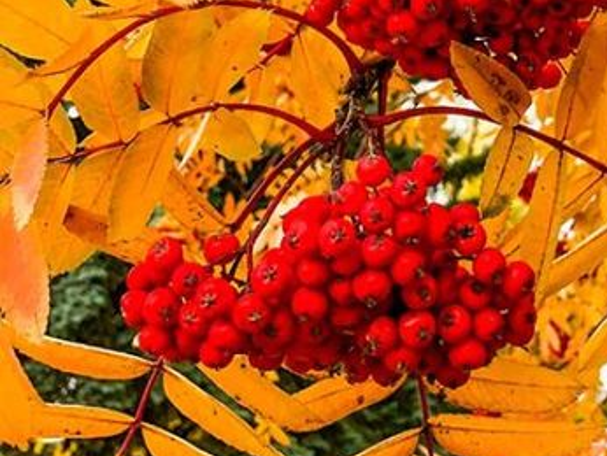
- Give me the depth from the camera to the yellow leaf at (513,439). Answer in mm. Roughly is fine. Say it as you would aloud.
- Five hundred sixty-six millimetres.
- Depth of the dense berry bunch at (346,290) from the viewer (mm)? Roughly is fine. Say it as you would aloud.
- Five hundred three millimetres.
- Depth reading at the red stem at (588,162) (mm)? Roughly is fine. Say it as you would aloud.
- Five hundred sixty-two millimetres.
